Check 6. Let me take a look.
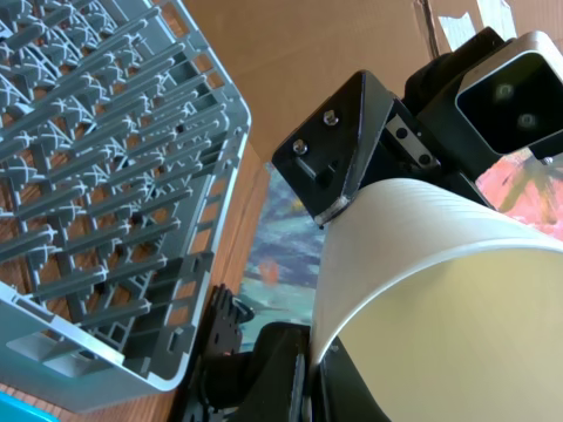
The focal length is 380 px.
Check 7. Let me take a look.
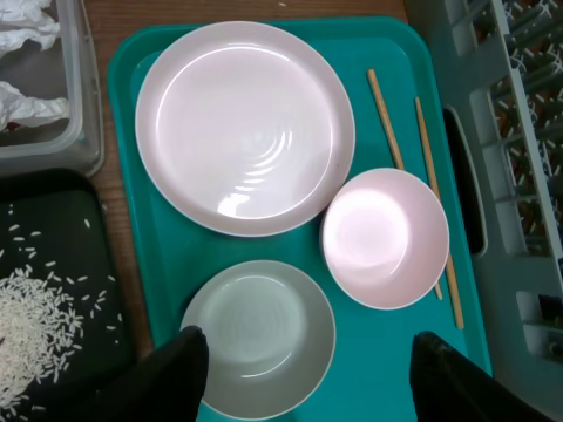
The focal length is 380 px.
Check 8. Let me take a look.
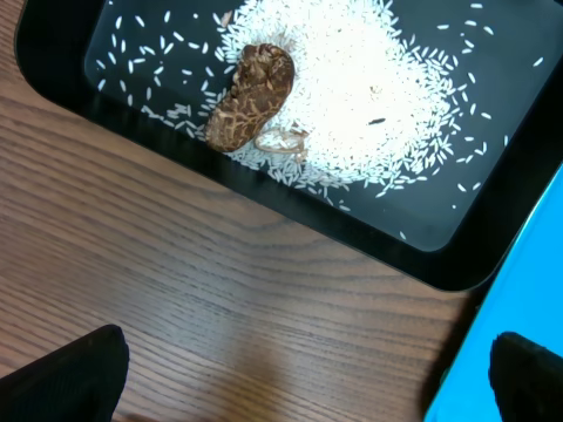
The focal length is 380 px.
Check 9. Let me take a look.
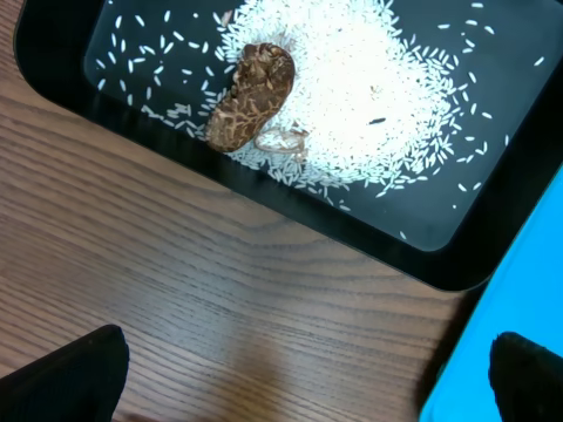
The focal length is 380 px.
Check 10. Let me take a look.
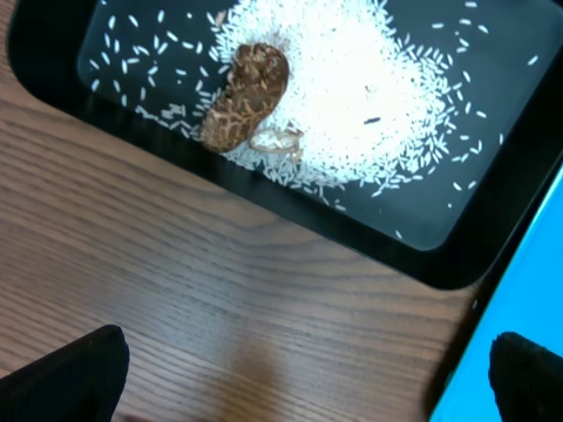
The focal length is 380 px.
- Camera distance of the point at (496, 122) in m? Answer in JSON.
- {"value_m": 0.224}
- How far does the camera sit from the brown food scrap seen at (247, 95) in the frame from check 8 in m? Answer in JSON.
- {"value_m": 0.202}
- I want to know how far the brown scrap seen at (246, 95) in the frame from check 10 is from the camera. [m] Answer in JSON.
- {"value_m": 0.200}
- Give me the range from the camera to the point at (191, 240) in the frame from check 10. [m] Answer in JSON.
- {"value_m": 0.250}
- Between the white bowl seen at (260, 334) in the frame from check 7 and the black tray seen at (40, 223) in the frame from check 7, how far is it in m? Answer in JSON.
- {"value_m": 0.197}
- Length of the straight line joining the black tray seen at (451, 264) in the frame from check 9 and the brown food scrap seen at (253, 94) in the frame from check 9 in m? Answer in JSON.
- {"value_m": 0.158}
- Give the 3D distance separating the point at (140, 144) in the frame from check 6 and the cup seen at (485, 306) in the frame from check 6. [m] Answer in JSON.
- {"value_m": 0.479}
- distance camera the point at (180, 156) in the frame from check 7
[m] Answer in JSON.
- {"value_m": 0.327}
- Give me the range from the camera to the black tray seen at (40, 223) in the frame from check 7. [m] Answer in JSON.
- {"value_m": 0.311}
